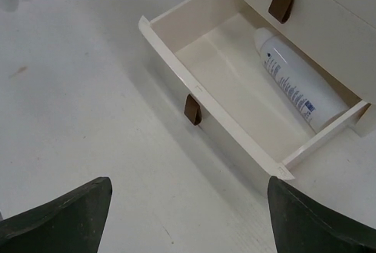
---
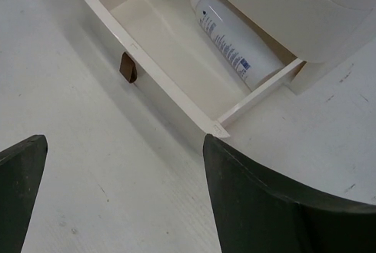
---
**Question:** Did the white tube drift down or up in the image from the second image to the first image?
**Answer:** down

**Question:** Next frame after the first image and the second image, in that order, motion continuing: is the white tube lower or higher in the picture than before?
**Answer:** higher

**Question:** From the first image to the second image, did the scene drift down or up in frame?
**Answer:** up

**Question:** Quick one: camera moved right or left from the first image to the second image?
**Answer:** right

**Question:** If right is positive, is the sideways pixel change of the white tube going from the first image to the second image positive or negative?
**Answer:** negative

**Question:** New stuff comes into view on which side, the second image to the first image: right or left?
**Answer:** left

